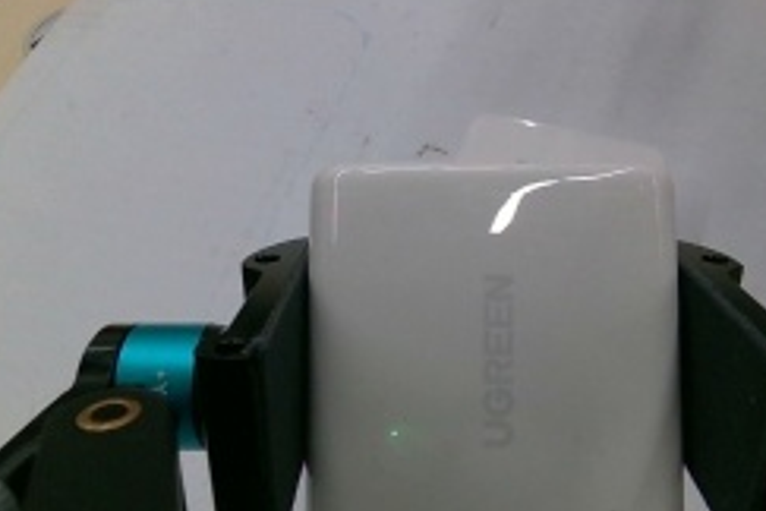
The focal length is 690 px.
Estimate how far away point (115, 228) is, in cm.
34.0
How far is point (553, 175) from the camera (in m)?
0.097
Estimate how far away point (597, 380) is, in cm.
9.4
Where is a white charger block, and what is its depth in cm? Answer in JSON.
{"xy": [499, 430], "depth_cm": 9.4}
